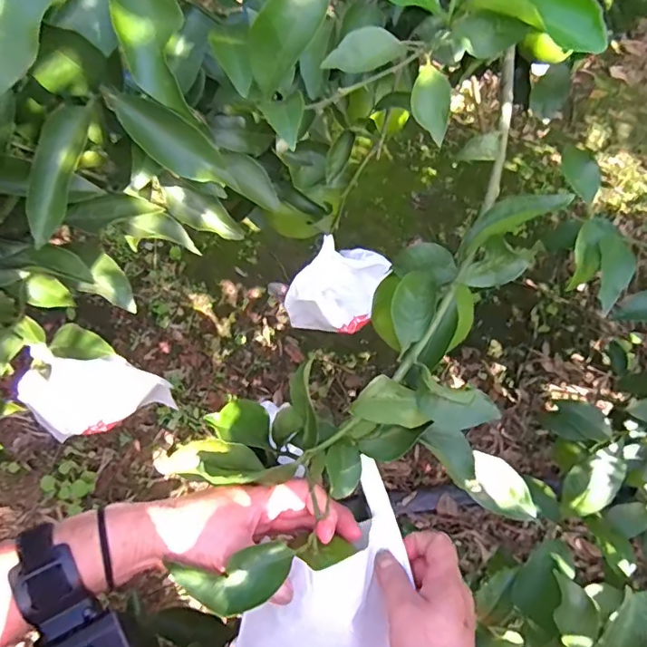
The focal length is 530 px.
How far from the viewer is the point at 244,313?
1.350 meters

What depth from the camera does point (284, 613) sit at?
35.9cm

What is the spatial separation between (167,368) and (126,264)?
0.346 m

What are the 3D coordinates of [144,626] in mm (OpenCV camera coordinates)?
(-164, 278, 485)

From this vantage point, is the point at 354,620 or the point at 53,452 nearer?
the point at 354,620

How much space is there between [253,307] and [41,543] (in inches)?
41.05

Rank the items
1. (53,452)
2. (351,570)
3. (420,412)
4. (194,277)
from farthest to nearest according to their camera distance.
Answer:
1. (194,277)
2. (53,452)
3. (351,570)
4. (420,412)

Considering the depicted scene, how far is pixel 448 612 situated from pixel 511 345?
3.351 feet

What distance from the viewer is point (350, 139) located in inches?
14.66

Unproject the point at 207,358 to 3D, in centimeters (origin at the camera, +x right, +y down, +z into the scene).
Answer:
(-29.1, 8.7, 131.9)

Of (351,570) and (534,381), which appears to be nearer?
(351,570)

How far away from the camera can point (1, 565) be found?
315 mm

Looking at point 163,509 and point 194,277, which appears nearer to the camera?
point 163,509

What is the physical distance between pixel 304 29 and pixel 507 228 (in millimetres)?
165

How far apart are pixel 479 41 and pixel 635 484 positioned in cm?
55.2

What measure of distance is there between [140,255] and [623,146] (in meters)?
1.430

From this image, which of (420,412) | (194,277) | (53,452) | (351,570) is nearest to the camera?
(420,412)

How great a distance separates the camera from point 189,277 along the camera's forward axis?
1.412m

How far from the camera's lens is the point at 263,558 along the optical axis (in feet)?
1.113

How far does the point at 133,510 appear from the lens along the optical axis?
354 mm

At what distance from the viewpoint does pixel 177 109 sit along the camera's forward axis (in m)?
0.289

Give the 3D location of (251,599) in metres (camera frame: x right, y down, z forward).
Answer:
(-0.045, 0.171, 0.328)

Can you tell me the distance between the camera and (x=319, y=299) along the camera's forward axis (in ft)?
1.615
